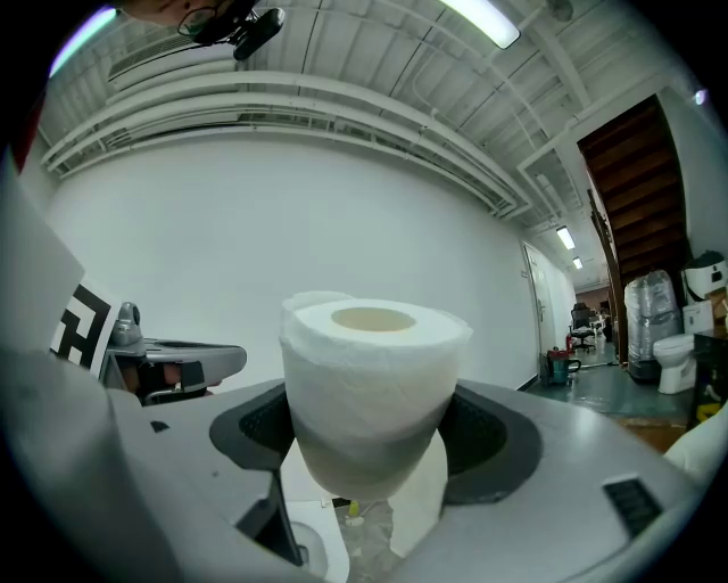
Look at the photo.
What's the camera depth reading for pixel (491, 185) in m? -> roughly 1.436 metres
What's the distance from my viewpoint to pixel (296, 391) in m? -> roughly 0.070 metres
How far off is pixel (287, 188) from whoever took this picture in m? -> roughly 0.953 metres
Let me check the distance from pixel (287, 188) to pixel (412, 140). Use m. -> roughly 1.044 metres
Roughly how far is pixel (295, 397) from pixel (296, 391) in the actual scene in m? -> roughly 0.006 metres
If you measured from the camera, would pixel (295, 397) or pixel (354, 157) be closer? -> pixel (295, 397)
